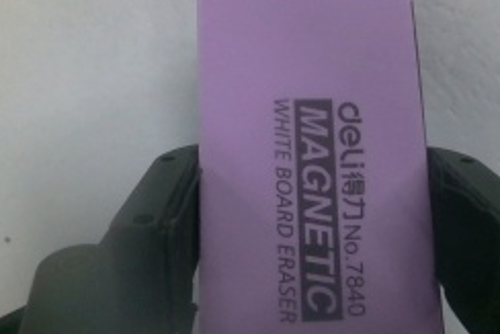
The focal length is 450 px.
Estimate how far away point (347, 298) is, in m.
0.087
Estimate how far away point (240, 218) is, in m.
0.089
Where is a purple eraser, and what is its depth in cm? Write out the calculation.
Location: (322, 310)
Endpoints: (201, 182), (427, 182)
Span in the image = 427 - 201 = 226 px
True span: about 4.6 cm
Depth = focal length * true span / span in the image = 450 * 4.6 / 226 = 9.2 cm
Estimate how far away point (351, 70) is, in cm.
9.4
